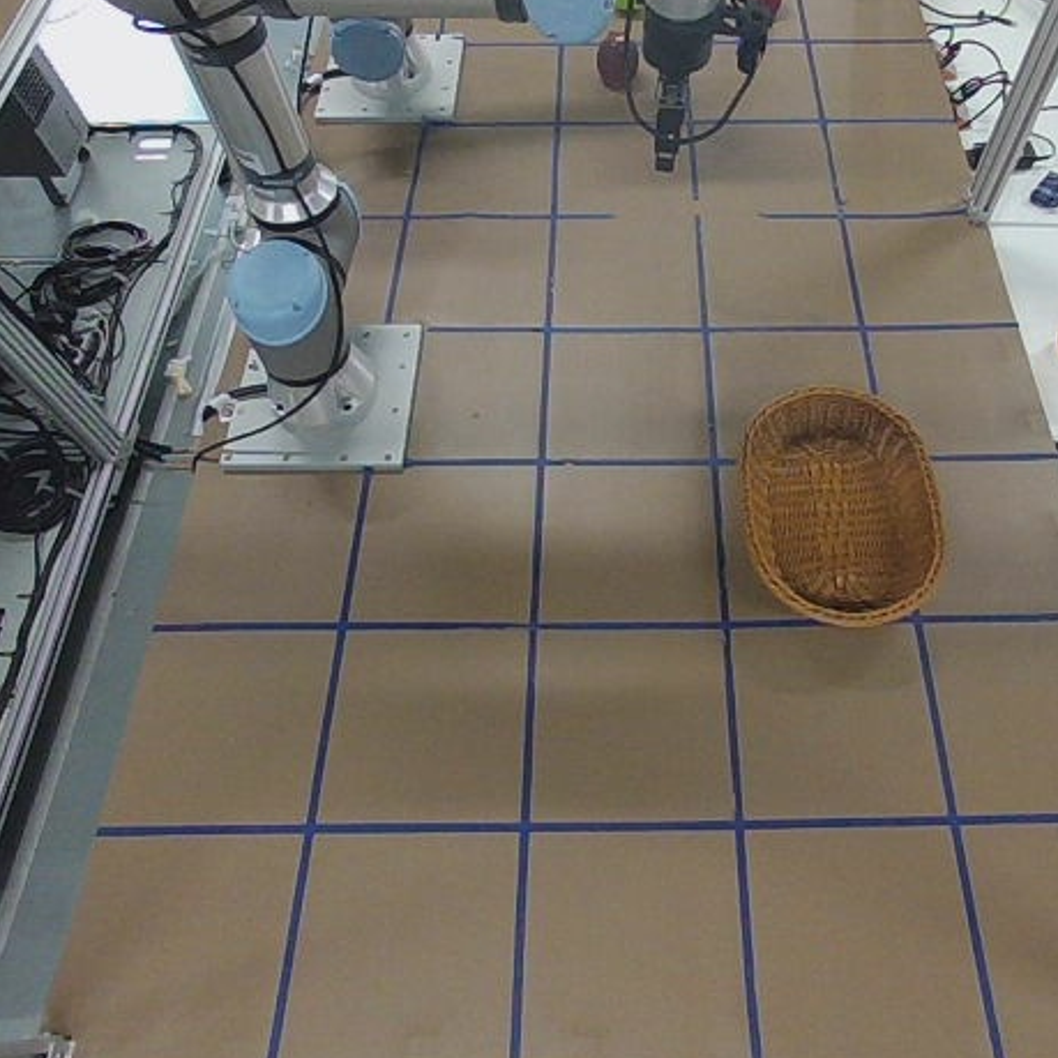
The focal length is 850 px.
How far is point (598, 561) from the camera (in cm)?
110.7
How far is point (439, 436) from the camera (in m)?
1.206
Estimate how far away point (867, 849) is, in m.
0.931
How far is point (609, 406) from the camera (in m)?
1.226
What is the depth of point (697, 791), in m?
0.962
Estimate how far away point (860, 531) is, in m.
1.103
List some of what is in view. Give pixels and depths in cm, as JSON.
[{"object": "dark blue checkered pouch", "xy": [1052, 190], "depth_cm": 152.3}]
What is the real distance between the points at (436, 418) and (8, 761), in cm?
118.7
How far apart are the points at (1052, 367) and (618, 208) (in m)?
0.753
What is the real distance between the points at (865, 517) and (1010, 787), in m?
0.362
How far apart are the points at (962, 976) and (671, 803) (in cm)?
34.0
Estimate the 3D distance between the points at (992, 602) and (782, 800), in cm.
37.4
